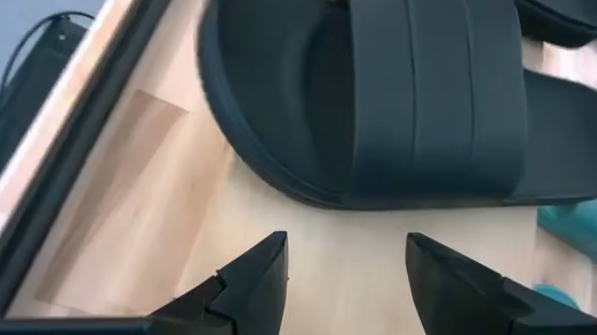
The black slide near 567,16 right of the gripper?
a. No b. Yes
b
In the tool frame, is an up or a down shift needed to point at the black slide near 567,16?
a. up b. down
a
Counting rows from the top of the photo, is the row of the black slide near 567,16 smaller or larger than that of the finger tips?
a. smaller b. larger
a
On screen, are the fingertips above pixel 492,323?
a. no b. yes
b
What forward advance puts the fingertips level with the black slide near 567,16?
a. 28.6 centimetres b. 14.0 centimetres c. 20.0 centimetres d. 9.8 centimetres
b
